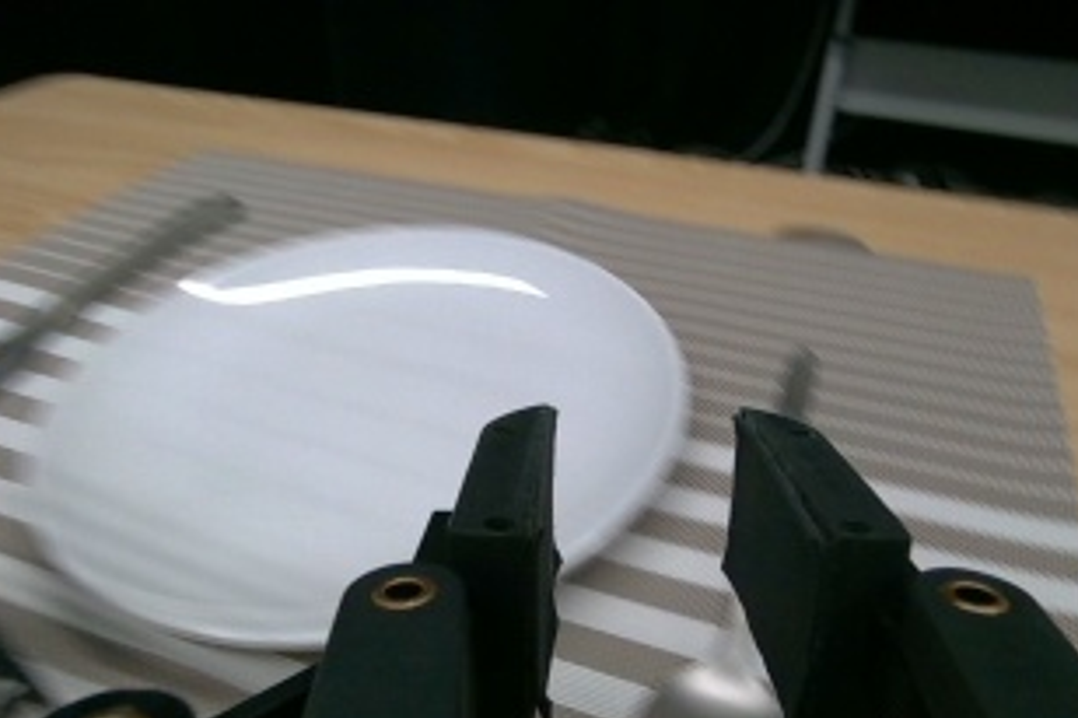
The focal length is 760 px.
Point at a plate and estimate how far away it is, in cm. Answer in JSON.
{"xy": [257, 436], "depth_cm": 24.6}
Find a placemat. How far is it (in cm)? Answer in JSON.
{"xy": [922, 334], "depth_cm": 29.8}
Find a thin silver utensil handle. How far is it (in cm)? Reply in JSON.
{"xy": [211, 211], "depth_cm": 37.5}
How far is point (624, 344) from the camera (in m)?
0.271
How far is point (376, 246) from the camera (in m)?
0.317
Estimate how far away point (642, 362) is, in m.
0.260
